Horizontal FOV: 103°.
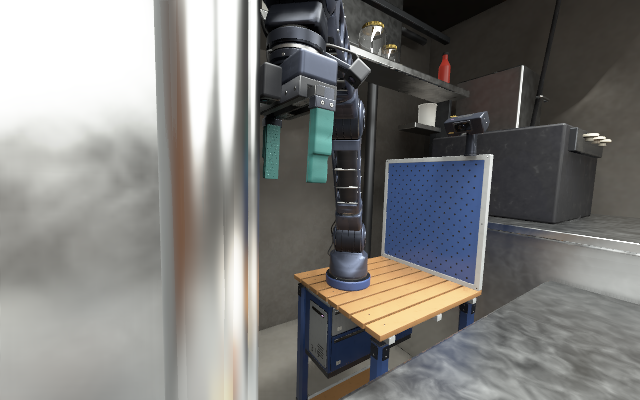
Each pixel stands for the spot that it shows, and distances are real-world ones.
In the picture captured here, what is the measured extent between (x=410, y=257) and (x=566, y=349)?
708mm

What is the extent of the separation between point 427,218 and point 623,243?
713mm

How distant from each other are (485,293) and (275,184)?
1613 mm

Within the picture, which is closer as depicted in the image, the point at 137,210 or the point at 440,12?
the point at 137,210

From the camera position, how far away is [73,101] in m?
0.189

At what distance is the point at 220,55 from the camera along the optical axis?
0.096m

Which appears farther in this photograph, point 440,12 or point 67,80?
point 440,12

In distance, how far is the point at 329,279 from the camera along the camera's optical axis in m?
1.105

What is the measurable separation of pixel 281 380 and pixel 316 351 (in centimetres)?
74.3

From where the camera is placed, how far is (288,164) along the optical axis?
7.136 feet

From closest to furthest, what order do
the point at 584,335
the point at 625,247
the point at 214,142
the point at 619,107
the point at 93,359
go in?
the point at 214,142 < the point at 93,359 < the point at 584,335 < the point at 625,247 < the point at 619,107

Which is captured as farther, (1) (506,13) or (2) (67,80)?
(1) (506,13)

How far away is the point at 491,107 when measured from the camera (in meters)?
2.060

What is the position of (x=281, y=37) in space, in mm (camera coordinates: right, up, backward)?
(-41, 173, -273)

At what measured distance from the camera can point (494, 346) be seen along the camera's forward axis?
71.7 centimetres

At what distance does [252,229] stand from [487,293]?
163.2cm

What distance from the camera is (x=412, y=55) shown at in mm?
2895

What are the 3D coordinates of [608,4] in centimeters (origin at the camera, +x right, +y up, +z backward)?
(210.4, 142.6, -186.9)

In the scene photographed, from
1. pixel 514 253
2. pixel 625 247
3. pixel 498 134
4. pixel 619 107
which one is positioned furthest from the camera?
pixel 619 107

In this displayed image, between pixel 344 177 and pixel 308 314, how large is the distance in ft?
2.272

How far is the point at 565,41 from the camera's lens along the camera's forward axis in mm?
2066

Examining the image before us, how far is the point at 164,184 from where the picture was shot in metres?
0.099

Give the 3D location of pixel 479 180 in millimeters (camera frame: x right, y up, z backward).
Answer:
(674, 82, -1082)
